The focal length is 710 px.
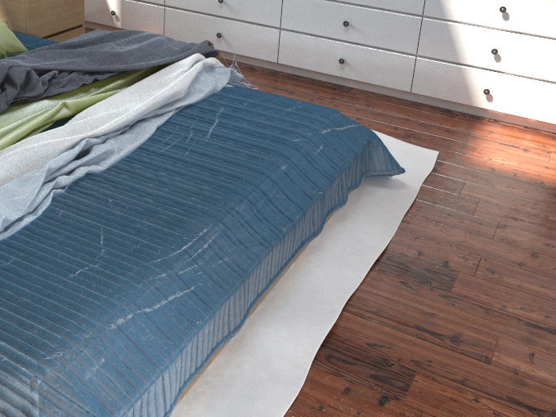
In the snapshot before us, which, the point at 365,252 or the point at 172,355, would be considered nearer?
the point at 172,355

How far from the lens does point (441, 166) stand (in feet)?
10.4

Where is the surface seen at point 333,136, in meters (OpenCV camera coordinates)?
(0.21, -0.27, 2.71)

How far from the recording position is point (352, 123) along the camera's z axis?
112 inches

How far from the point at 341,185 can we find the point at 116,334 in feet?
3.92

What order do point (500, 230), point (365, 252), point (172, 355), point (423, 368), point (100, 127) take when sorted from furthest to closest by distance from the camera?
1. point (500, 230)
2. point (365, 252)
3. point (100, 127)
4. point (423, 368)
5. point (172, 355)

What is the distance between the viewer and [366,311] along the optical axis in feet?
7.41

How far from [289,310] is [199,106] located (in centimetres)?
95

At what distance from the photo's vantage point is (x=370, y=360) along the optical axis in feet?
6.80

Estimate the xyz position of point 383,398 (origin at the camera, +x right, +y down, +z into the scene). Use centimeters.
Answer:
(27, 48, 196)

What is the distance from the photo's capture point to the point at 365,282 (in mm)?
2382

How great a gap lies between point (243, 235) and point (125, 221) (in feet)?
1.11

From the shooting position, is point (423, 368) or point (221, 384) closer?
point (221, 384)

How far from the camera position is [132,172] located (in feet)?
7.39

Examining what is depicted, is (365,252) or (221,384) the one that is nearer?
(221,384)

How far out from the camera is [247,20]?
3987 mm

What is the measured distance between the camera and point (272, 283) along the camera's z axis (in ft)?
7.21

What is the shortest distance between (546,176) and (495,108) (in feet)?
1.91

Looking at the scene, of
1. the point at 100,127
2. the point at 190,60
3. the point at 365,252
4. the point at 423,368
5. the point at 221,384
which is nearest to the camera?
the point at 221,384

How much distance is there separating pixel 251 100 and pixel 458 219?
0.92 metres

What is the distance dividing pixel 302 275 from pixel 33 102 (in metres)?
1.11

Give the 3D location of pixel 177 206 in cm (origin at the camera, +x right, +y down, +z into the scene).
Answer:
(-29, -1, 210)

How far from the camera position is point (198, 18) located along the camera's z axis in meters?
4.12
